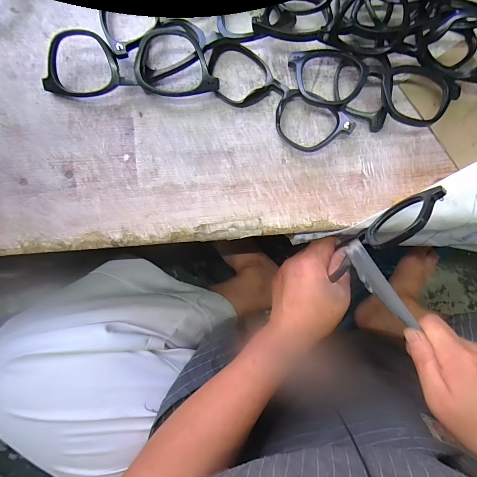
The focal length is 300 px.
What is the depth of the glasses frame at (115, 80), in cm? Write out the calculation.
Edge pixels: (42, 80), (217, 79)
Actual span ~ 14.1 cm
Span in the image = sqrt((217 - 42)**2 + (80 - 79)**2) = 175 px
Depth = focal length * actual span / span in the image = 300 * 14.1 / 175 = 24.2 cm
